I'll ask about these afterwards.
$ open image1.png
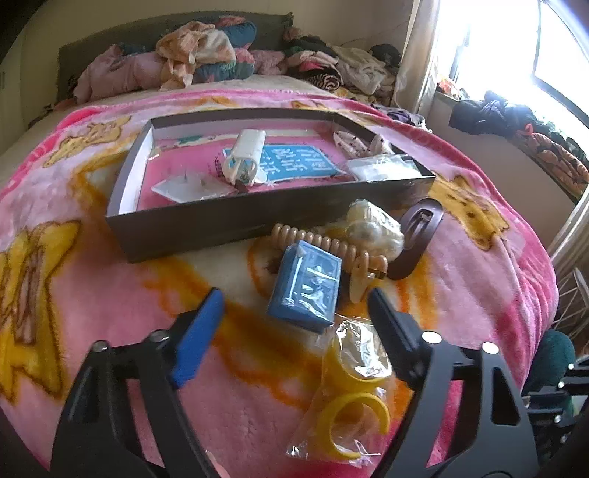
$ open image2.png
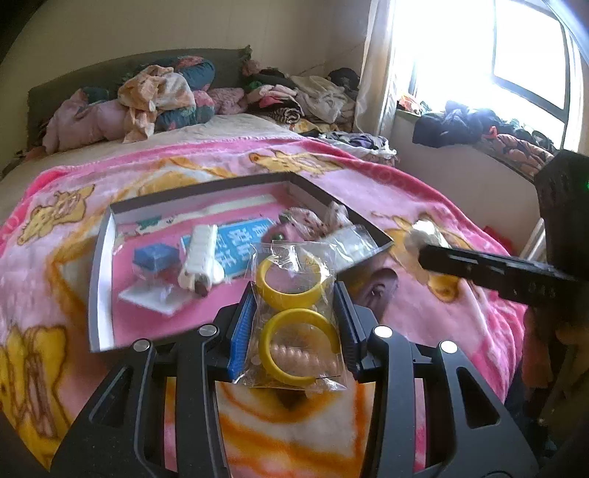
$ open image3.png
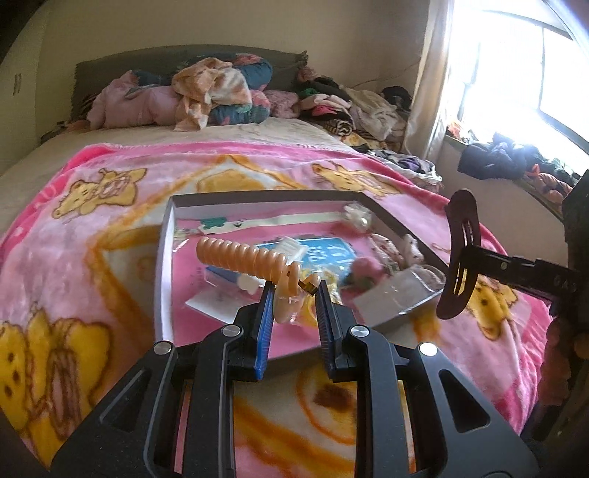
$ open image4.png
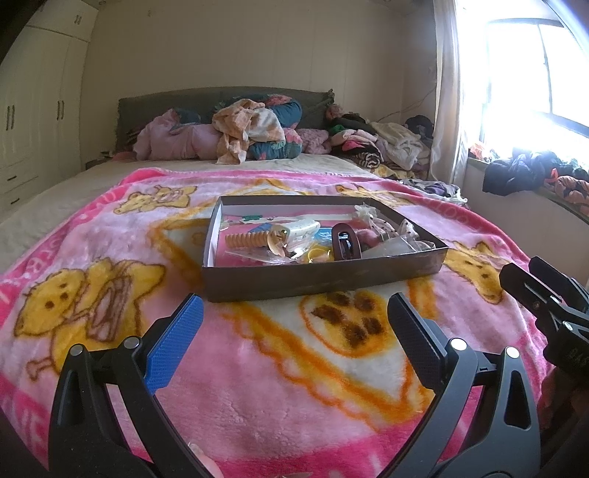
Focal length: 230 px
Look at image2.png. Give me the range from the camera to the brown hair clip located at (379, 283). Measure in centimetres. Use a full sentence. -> The depth of the brown hair clip located at (379, 283) is 20.8 cm.
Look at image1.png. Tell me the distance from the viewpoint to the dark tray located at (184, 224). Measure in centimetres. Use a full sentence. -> From where the picture was taken, the dark tray located at (184, 224) is about 12.4 cm away.
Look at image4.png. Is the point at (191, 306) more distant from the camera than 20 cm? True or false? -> False.
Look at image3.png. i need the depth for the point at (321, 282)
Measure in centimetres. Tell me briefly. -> The scene depth at the point at (321, 282) is 11.6 cm.
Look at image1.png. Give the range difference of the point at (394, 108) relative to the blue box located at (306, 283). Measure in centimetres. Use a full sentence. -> Depth-wise, the point at (394, 108) exceeds the blue box located at (306, 283) by 123.7 cm.
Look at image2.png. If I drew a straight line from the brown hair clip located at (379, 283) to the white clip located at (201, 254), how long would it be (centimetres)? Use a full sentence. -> As the crow flies, the brown hair clip located at (379, 283) to the white clip located at (201, 254) is 16.9 cm.
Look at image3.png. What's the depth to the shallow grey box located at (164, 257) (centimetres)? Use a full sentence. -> The z-distance from the camera to the shallow grey box located at (164, 257) is 18.7 cm.
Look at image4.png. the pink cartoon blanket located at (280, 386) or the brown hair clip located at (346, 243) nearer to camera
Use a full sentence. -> When the pink cartoon blanket located at (280, 386) and the brown hair clip located at (346, 243) are compared by distance to the camera, the closer is the pink cartoon blanket.
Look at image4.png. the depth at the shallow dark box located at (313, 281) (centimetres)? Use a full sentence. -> Seen from the camera, the shallow dark box located at (313, 281) lies at a depth of 21.4 cm.
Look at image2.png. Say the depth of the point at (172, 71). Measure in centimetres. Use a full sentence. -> From the lens, the point at (172, 71) is about 83.3 cm away.
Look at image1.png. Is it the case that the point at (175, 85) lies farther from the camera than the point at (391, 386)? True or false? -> True.
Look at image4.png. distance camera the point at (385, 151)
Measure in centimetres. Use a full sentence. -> Measured from the camera, the point at (385, 151) is 163.7 cm away.
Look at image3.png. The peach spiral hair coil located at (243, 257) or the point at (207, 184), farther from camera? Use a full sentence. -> Given the peach spiral hair coil located at (243, 257) and the point at (207, 184), the farther one from the lens is the point at (207, 184).
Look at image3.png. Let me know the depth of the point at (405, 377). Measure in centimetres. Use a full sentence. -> The distance between the camera and the point at (405, 377) comes out to 6.3 cm.
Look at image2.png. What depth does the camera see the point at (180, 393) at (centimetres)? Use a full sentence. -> Judging by eye, the point at (180, 393) is 4.6 cm from the camera.
